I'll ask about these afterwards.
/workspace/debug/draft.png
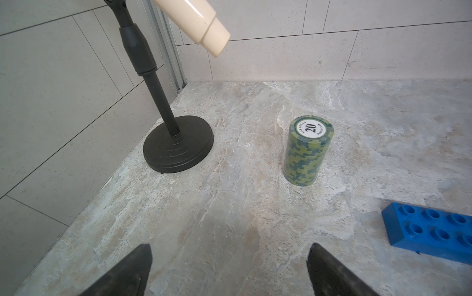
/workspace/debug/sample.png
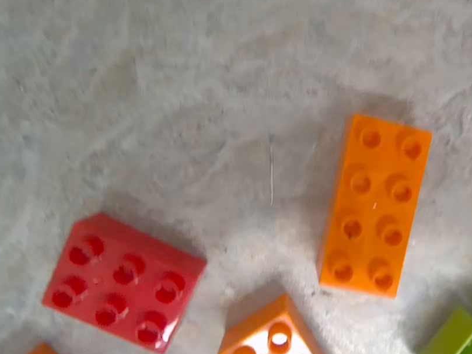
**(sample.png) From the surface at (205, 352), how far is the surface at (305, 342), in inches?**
1.8 in

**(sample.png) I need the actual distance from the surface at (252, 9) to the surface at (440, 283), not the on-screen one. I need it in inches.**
5.1 in

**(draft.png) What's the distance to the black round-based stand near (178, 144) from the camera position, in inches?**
9.9 in

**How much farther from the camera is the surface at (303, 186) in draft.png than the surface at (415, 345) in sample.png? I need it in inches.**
1.4 in

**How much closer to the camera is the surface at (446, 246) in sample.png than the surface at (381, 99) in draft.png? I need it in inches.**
5.0 in

